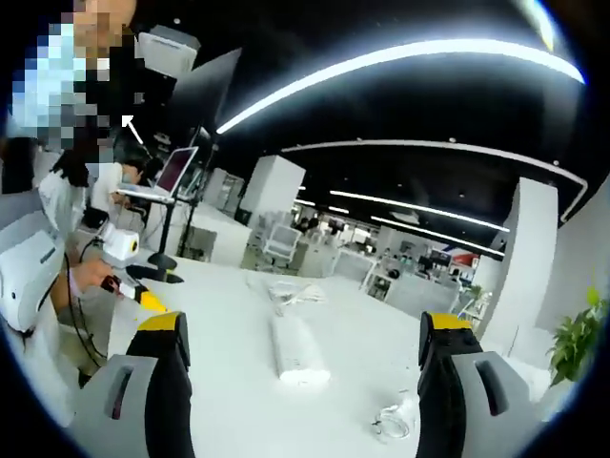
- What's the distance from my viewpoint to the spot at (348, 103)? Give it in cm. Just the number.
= 241.6
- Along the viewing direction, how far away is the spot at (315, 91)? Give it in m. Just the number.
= 2.434
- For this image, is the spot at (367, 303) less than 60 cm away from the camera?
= No
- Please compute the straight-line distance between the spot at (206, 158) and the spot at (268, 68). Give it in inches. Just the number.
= 65.8
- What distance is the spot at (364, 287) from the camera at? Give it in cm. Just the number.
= 205.6
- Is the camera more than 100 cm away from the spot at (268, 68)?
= Yes
